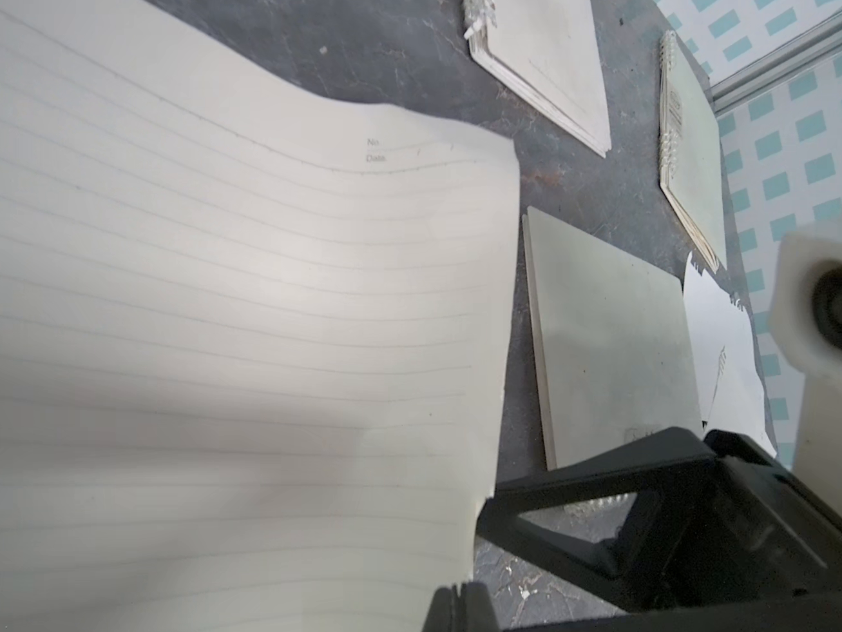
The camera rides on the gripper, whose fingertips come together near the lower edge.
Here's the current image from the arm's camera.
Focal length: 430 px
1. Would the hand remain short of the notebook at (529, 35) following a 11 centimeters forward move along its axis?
yes
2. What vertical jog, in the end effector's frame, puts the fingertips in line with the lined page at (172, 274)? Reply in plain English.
For the arm to point straight at the lined page at (172, 274), its up/down shift in the gripper frame is 5.7 centimeters up.
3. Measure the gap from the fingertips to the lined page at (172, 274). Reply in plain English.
The gap from the gripper tips to the lined page at (172, 274) is around 10.9 centimeters.
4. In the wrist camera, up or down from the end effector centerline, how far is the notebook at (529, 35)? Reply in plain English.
In the gripper frame, the vertical correction needed to align with the notebook at (529, 35) is 13.8 centimeters up.
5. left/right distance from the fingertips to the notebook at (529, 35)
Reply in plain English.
The side offset from the fingertips to the notebook at (529, 35) works out to 4.7 centimeters right.
